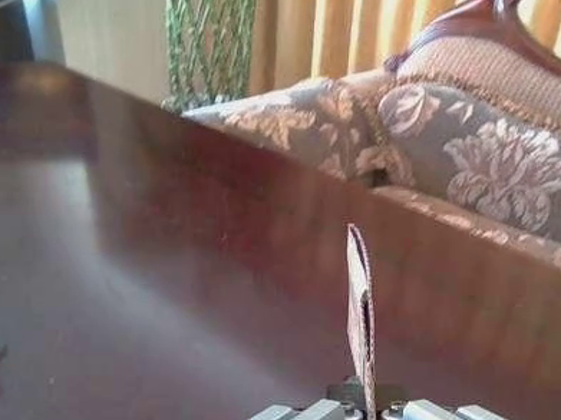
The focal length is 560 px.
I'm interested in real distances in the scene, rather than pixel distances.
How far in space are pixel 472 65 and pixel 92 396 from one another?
1448 millimetres

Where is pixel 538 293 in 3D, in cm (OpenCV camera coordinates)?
(15.6, 5.0, 32.2)

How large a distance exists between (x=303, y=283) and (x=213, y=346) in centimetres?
7.2

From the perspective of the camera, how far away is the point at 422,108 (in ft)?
4.502

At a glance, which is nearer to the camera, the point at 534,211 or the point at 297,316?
the point at 297,316

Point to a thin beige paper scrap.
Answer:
(357, 326)

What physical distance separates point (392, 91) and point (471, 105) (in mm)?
214

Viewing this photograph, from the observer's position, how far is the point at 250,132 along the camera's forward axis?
4.163 feet

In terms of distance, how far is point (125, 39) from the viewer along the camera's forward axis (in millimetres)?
2772

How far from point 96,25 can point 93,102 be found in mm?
2243

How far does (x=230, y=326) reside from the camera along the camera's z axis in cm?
28.3

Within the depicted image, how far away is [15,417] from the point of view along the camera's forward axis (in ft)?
0.758

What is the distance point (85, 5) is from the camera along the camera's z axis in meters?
2.585

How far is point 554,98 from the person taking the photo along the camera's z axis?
134.4cm

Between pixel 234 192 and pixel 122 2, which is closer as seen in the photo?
pixel 234 192

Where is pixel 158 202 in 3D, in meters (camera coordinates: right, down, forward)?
(-0.084, -0.004, 0.404)

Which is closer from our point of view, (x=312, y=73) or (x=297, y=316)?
(x=297, y=316)

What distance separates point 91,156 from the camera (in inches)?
18.71
